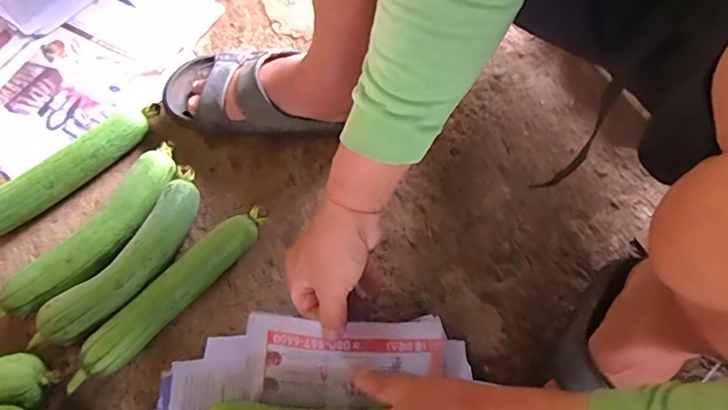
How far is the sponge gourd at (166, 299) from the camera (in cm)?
52.5
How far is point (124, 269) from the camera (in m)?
0.512
